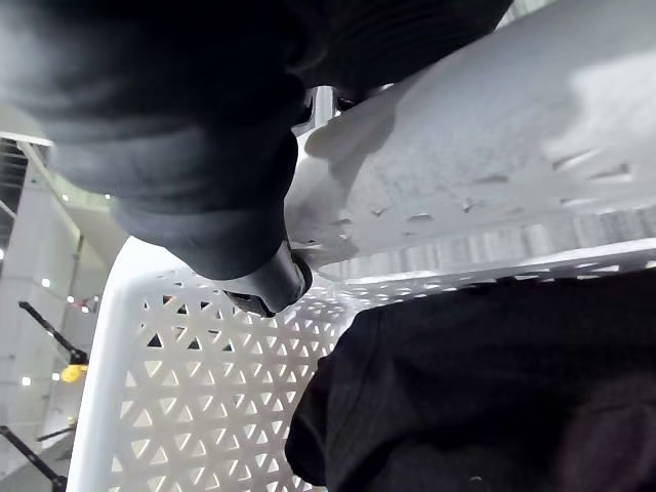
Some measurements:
viewer distance to point (464, 229): 9 centimetres
camera proximity point (591, 280) vs point (203, 458): Point (591, 280)
measured depth of point (611, 313): 11 centimetres
point (146, 120) depth value: 4 centimetres
Distance (point (591, 280), point (146, 120)): 16 centimetres
